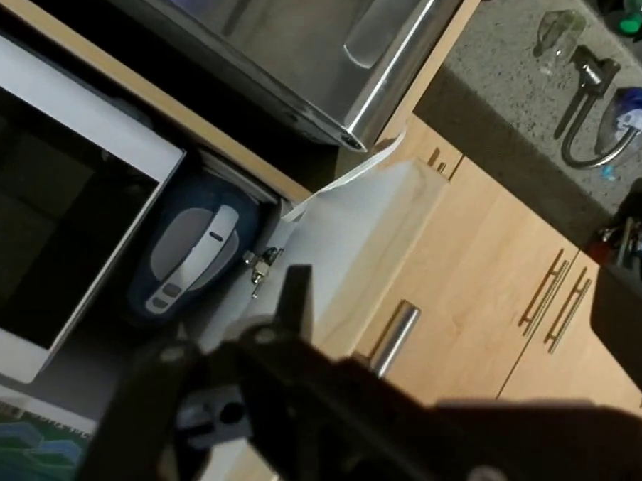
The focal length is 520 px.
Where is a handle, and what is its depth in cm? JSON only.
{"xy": [530, 322], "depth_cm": 128.8}
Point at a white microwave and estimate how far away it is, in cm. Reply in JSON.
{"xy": [34, 170], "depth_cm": 50.4}
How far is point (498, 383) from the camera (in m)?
1.264
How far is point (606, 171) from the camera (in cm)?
191.3
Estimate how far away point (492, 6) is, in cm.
164.8
